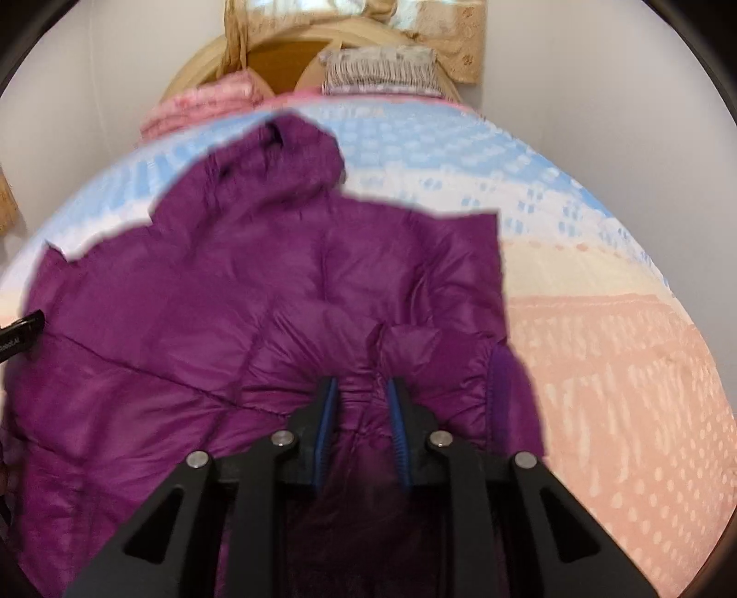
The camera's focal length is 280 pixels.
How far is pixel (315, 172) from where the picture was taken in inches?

9.5

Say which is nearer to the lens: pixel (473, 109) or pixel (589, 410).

pixel (589, 410)

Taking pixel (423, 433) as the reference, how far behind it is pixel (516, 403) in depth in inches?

1.0

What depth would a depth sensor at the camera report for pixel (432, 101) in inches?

33.7

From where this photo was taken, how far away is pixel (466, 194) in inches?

11.2

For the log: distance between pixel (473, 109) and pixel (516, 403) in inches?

69.5

